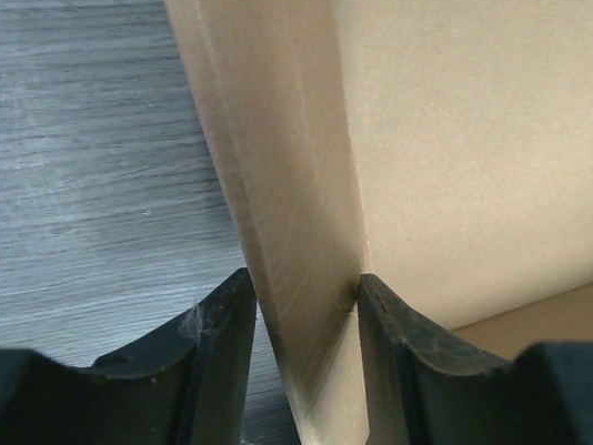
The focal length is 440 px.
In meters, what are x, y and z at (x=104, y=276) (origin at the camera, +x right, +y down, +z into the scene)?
(-0.068, 0.019, 0.155)

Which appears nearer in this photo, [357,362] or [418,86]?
[418,86]

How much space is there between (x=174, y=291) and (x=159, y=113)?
6.8 centimetres

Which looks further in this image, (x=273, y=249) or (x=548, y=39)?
(x=548, y=39)

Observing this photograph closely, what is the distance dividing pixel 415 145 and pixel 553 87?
0.055 meters

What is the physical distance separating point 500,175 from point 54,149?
0.513 feet

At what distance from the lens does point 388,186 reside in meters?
0.160

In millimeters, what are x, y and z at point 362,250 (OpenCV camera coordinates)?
(25, 11, 167)

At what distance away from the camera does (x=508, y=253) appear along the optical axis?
190mm

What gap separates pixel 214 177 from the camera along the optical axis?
146 mm

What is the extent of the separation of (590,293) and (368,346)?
15.9cm

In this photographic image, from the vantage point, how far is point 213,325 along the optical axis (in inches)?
3.71

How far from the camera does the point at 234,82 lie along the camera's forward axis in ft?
0.295

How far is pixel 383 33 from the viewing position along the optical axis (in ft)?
0.429

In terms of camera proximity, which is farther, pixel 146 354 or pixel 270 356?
pixel 270 356

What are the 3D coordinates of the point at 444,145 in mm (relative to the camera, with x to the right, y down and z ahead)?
(54, -28, 156)

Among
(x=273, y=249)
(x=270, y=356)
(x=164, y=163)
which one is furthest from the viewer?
(x=270, y=356)

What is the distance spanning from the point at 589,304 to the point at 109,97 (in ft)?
0.741

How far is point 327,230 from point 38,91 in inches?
3.58

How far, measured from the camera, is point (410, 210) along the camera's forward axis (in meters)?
0.167

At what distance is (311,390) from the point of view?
0.137 meters

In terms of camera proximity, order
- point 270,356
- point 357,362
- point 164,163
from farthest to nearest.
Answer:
point 270,356 → point 357,362 → point 164,163

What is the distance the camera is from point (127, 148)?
0.135 meters
